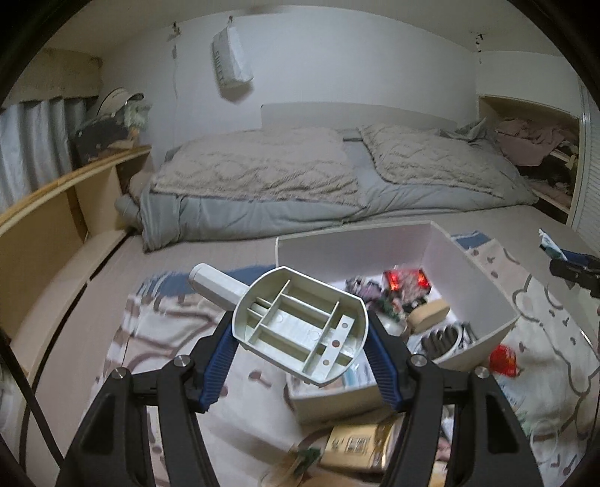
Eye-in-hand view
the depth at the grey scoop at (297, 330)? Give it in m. 0.104 m
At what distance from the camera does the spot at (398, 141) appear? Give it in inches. 31.4 in
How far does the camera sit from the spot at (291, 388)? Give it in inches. 7.0 in
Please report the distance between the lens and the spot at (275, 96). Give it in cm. 86.0 cm
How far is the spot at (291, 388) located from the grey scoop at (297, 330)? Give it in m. 0.109 m
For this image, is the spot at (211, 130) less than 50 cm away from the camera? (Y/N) N
